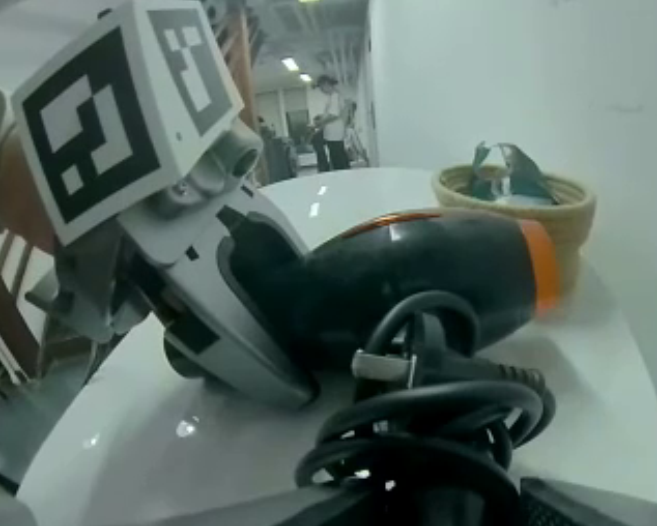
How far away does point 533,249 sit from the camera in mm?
134

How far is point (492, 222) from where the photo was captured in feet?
0.478

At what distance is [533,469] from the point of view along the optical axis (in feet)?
0.323

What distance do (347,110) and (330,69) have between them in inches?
28.36

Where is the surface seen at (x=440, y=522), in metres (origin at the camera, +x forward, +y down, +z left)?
(0.072, 0.081, -0.029)

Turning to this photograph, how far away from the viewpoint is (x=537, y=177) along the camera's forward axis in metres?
0.230

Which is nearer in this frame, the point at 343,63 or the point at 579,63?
the point at 579,63

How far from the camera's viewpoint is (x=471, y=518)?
0.070 meters

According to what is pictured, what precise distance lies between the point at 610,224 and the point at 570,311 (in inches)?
7.47

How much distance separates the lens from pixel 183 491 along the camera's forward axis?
146mm

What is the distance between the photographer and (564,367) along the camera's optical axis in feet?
0.473

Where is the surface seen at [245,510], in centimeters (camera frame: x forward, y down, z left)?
(7.2, 6.3, 2.8)

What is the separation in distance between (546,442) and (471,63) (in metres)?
0.865

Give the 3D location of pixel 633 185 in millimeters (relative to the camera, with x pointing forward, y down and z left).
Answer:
(231, -106, -306)

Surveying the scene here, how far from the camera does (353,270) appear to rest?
0.155 meters

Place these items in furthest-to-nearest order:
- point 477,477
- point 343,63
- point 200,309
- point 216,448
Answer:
point 343,63 > point 216,448 > point 200,309 > point 477,477

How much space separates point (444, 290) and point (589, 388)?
10.9 centimetres

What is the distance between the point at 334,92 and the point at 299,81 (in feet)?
1.963

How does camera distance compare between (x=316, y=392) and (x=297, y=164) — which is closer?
(x=316, y=392)

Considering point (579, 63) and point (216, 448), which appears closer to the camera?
point (216, 448)

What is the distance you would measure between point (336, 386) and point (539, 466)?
12.3 centimetres

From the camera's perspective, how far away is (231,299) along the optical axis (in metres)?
0.157

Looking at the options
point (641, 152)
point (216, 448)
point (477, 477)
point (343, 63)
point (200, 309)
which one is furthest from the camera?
point (343, 63)
